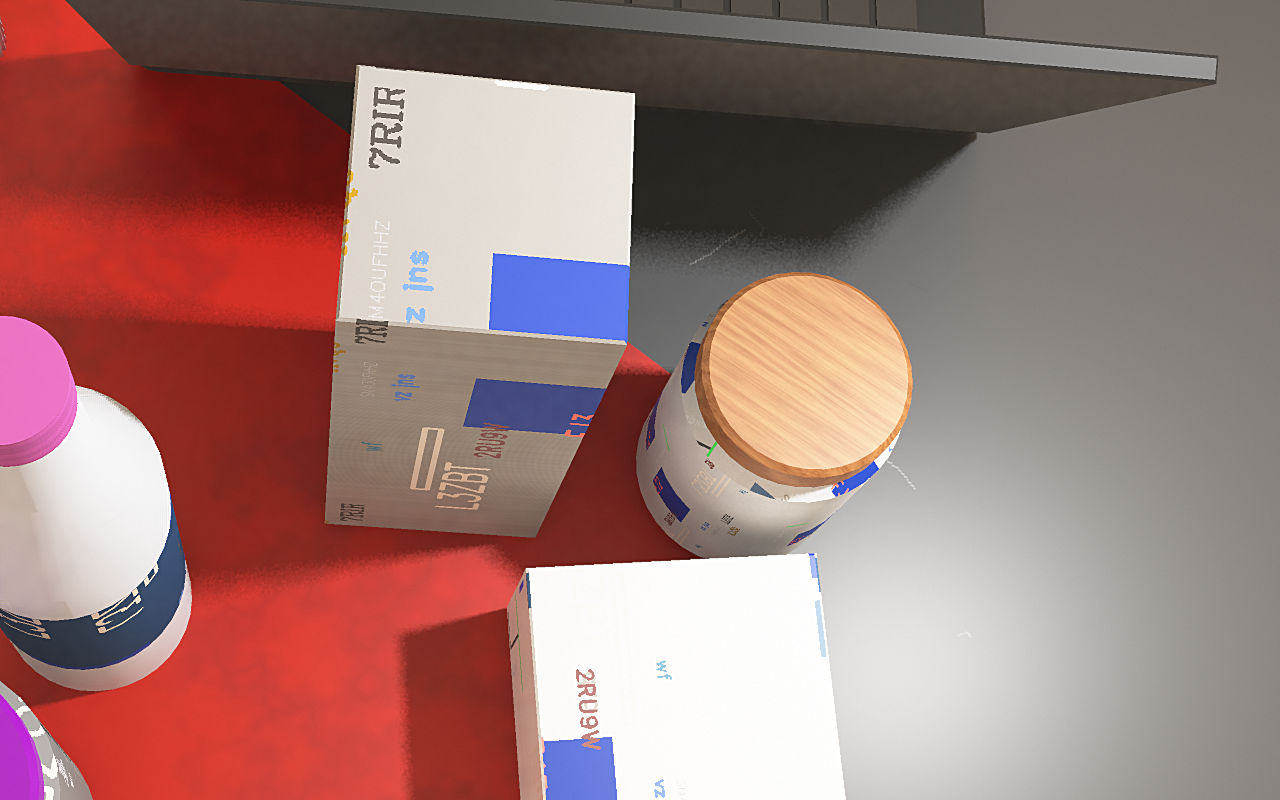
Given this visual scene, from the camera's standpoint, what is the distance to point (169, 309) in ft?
2.229

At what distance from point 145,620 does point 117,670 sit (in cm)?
4.6

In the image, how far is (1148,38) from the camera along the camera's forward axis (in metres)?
0.782

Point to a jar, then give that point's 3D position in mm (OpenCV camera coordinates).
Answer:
(774, 417), at (40, 5, 585)

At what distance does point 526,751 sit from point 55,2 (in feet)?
1.055

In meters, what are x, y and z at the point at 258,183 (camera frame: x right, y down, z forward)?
(-0.137, -0.078, 0.699)

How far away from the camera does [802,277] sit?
0.600 meters

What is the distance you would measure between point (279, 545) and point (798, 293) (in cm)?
19.9

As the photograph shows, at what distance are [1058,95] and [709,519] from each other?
174 mm

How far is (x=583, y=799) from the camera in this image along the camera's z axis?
59.1 centimetres

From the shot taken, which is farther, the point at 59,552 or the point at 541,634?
the point at 541,634

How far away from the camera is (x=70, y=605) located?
514 millimetres

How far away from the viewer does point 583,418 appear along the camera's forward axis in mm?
545

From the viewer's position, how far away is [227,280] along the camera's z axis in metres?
0.686

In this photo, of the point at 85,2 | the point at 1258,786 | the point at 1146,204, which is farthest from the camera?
the point at 1146,204

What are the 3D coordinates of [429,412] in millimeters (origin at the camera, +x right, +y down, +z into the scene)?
(-59, 3, 544)

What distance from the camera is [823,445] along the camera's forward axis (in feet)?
1.917

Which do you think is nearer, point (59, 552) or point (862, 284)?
point (59, 552)
